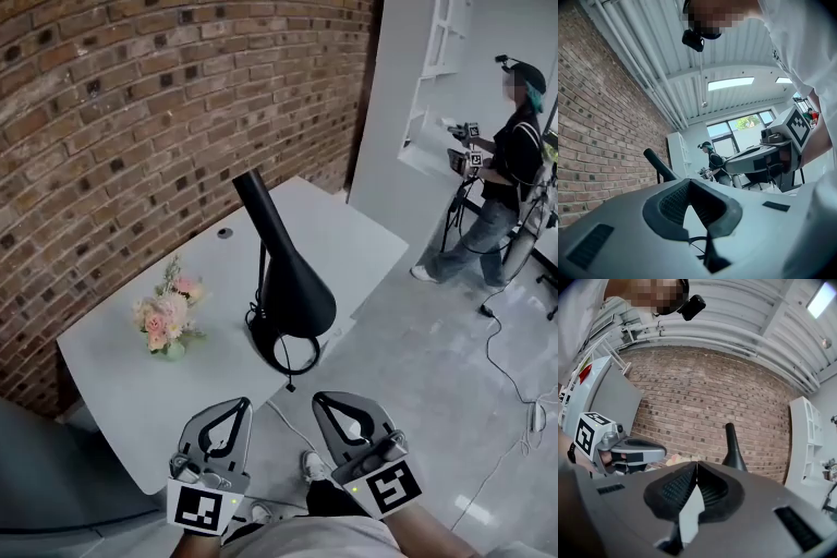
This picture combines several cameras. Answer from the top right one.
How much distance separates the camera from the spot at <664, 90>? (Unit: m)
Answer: The camera is separated from the spot at <664, 90> by 1.61 m.
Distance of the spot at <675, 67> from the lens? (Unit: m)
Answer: The spot at <675, 67> is at a depth of 1.28 m.
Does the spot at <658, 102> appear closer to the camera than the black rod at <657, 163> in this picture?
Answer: No
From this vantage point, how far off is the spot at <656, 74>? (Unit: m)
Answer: The photo places the spot at <656, 74> at a depth of 1.20 m.
